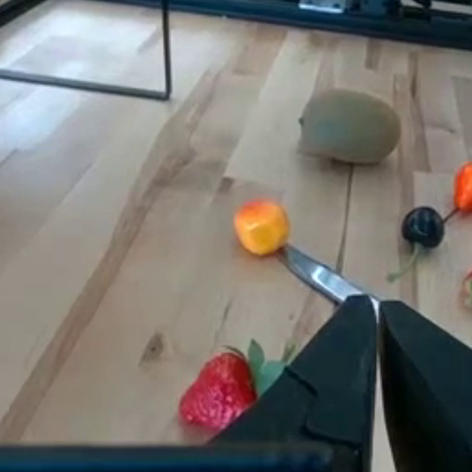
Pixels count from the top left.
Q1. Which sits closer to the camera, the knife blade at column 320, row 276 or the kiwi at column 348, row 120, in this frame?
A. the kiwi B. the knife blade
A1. B. the knife blade

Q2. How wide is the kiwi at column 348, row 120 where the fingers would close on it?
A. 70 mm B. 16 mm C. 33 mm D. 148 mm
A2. A. 70 mm

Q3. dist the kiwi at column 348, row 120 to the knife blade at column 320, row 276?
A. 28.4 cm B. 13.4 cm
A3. B. 13.4 cm

